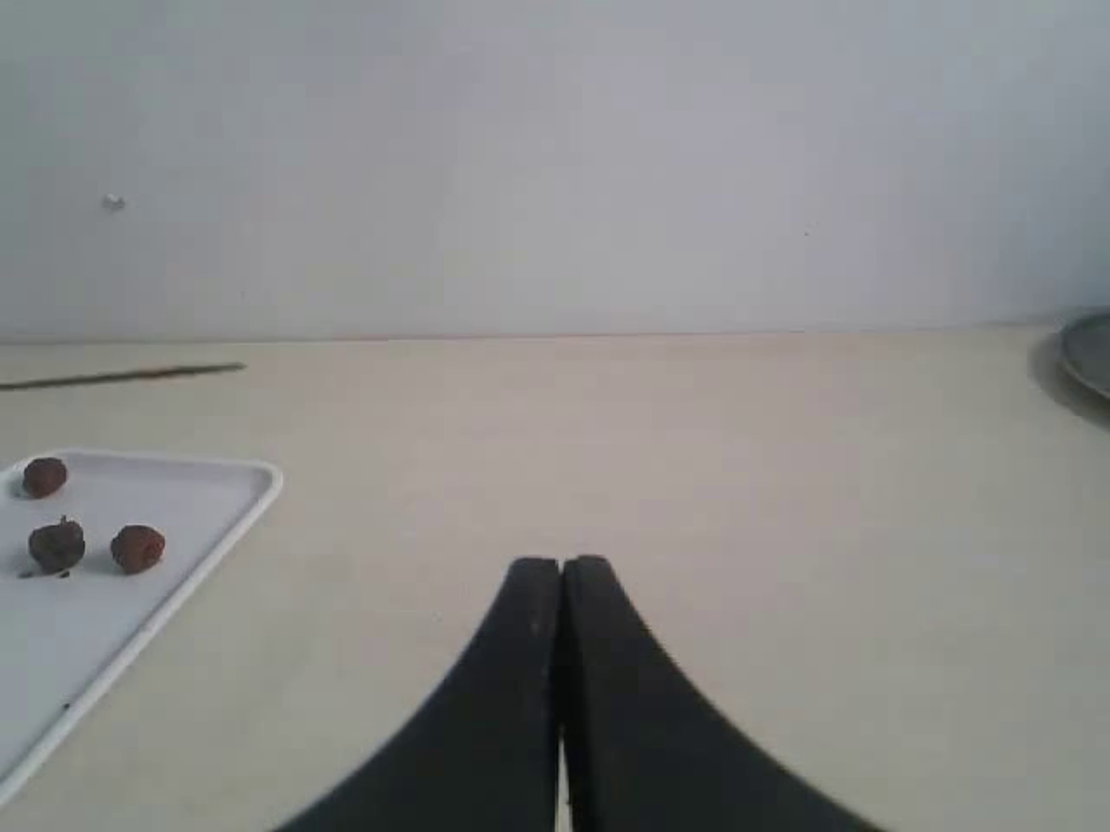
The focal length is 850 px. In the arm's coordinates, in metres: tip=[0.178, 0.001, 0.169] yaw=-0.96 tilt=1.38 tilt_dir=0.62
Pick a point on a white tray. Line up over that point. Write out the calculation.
White tray: at (71, 631)
Spot straight below the gripper: below the picture
Error right in the picture ~ -0.248 m
Error up in the picture ~ 0.213 m
Picture right, in the arm's axes = (cos(yaw), sin(yaw)) = (cos(-0.96), sin(-0.96)) = (0.574, -0.819)
Picture up, in the arm's axes = (-sin(yaw), cos(yaw)) = (0.819, 0.574)
Move = error right * picture right + error up * picture up = -0.248 * (0.574, -0.819) + 0.213 * (0.819, 0.574) = (0.032, 0.325) m
Target = tip + move = (0.178, 0.001) + (0.032, 0.325) = (0.210, 0.326) m
Distance to move = sqrt(0.032**2 + 0.325**2) = 0.327 m
Lined up before moving (within 0.02 m)? 0.327 >= 0.02, so no
